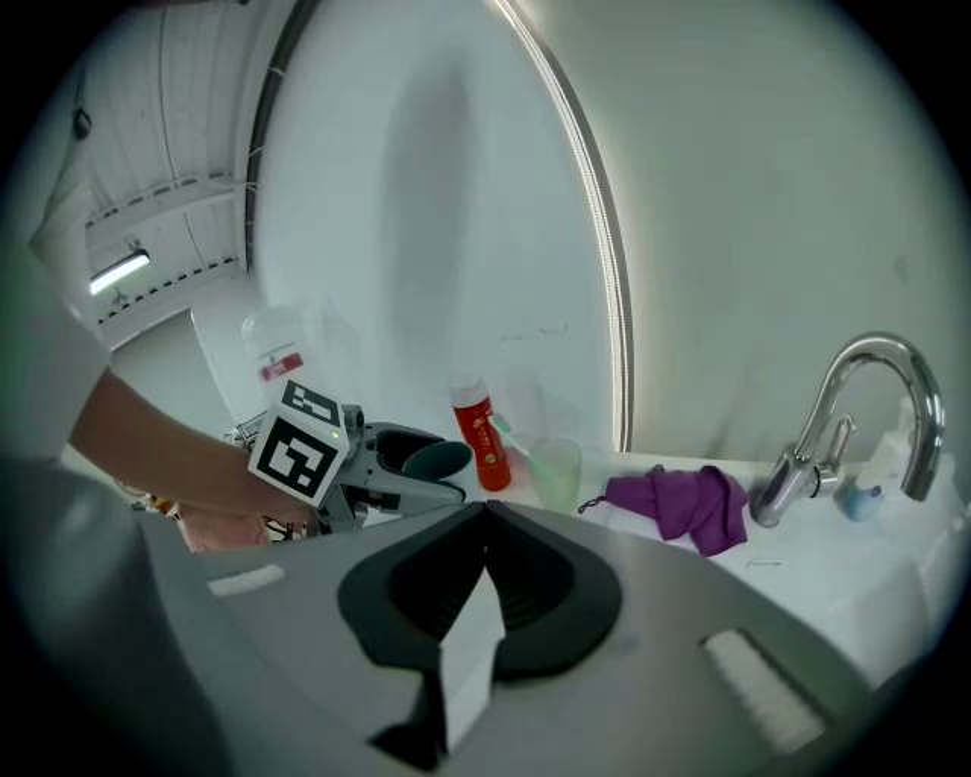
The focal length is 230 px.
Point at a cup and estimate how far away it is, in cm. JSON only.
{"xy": [554, 460], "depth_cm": 32.0}
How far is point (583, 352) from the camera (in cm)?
31.8
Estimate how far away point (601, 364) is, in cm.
31.1
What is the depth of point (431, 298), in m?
0.445
